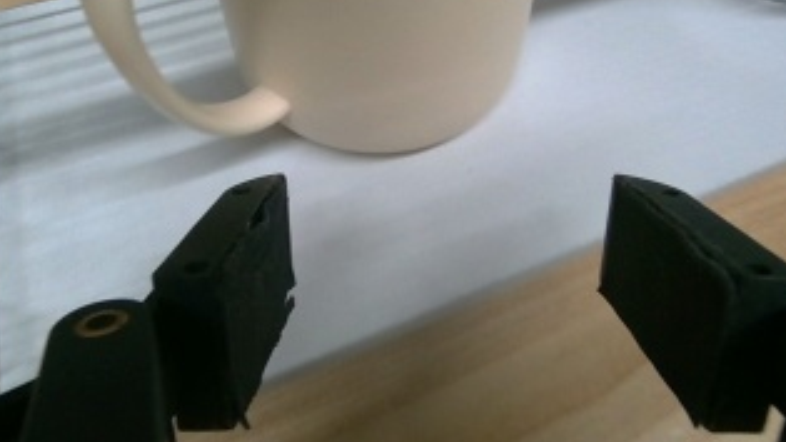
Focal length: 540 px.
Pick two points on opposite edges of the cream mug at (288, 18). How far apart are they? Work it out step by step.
True size ≈ 10.1 cm
Edges: (88, 18), (527, 18)
Apparent size = 527 − 88 = 439 px
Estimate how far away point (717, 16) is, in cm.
18.8
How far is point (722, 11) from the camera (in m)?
0.190
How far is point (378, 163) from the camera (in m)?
0.154
